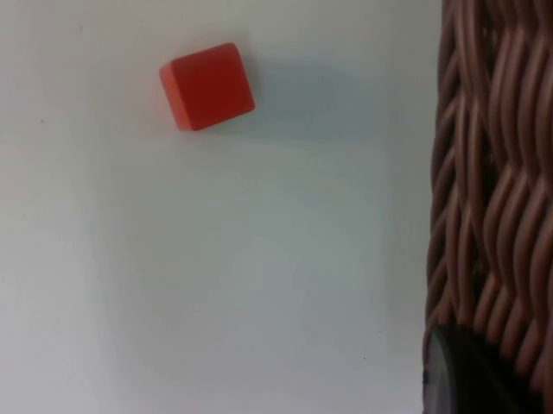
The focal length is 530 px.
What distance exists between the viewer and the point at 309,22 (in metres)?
0.262

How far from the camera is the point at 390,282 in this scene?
30.4 cm

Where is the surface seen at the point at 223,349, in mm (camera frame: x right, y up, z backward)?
(-29, -68, -270)

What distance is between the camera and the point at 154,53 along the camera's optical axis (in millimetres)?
236

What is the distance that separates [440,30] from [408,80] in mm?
33

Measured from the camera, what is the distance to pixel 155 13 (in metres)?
0.234

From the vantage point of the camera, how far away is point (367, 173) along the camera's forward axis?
28.7 centimetres

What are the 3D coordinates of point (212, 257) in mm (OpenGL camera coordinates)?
(-33, -20, -260)

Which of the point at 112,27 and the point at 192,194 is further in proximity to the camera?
the point at 192,194

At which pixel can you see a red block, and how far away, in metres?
(208,86), 0.218 metres

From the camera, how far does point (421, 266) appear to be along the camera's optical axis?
31.0 centimetres

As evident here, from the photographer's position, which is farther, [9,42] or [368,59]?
[368,59]

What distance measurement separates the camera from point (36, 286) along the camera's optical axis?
0.760ft

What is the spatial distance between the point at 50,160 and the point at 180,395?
0.420ft

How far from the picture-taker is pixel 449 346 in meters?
0.127

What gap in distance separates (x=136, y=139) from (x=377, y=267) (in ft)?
0.485

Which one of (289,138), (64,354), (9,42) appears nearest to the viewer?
(9,42)

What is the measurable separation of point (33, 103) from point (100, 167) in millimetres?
37
